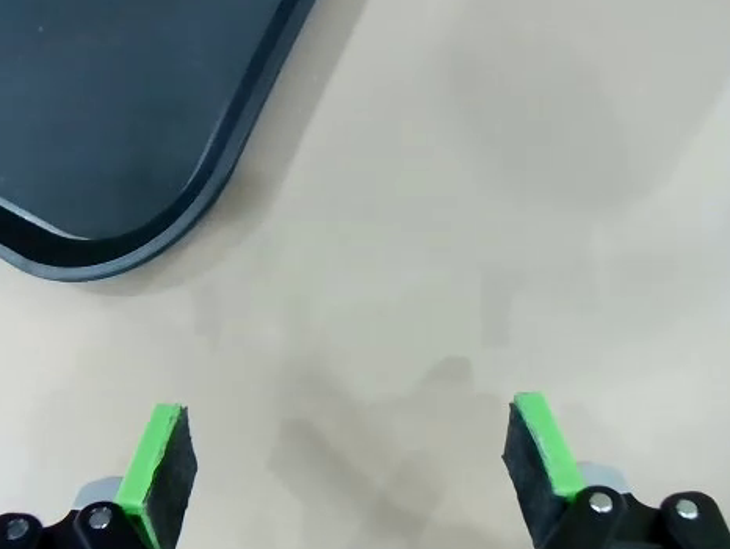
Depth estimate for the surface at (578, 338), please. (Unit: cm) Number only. 17.6
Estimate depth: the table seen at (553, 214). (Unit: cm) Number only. 17.7
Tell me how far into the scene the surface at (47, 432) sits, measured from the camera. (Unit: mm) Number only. 180
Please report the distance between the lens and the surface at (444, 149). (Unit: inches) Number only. 7.0
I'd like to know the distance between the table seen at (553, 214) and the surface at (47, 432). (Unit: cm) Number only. 19.3
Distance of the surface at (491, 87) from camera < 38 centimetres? yes
